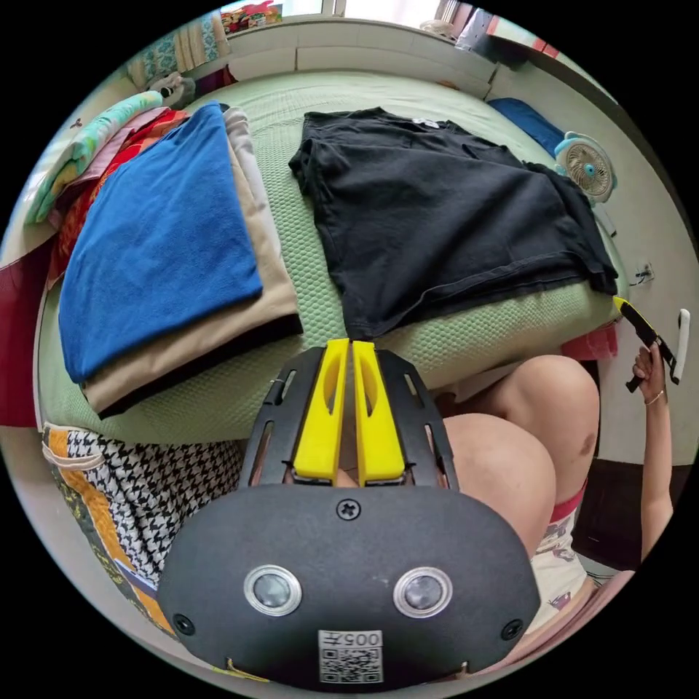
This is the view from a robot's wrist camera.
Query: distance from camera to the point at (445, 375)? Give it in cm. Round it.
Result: Around 25 centimetres.
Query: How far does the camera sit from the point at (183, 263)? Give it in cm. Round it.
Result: Around 14 centimetres.
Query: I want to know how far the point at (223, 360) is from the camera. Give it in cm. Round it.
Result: Around 18 centimetres.
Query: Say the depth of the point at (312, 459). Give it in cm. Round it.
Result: Around 7 centimetres.
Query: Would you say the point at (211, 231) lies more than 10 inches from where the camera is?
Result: No.
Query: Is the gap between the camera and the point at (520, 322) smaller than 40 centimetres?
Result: Yes.
